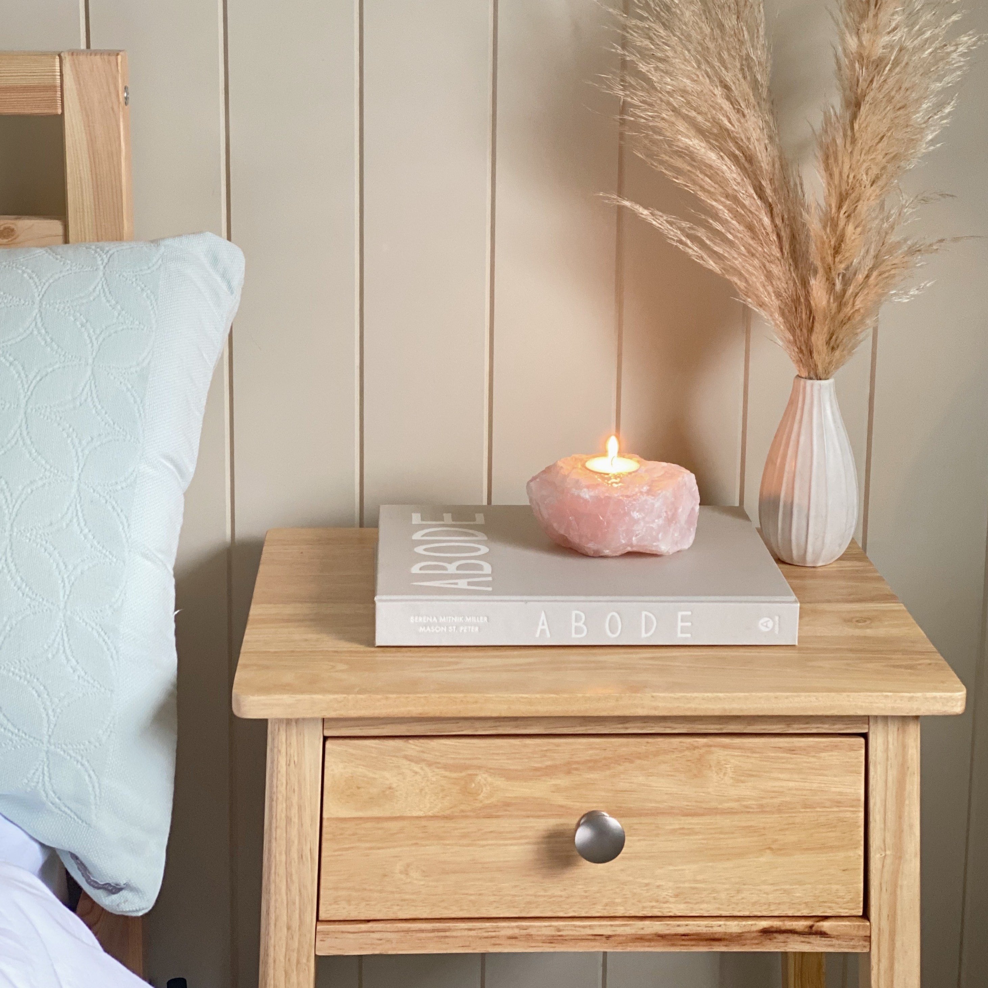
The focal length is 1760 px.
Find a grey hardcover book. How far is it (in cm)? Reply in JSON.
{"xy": [570, 585], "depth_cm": 120.2}
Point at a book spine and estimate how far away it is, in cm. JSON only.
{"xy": [586, 623], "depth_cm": 118.3}
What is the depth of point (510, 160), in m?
1.416
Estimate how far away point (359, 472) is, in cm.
147.6
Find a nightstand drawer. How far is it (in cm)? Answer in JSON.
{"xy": [536, 810], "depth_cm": 115.9}
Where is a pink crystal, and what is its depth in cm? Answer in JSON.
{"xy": [617, 507], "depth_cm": 123.6}
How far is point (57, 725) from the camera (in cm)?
112.7
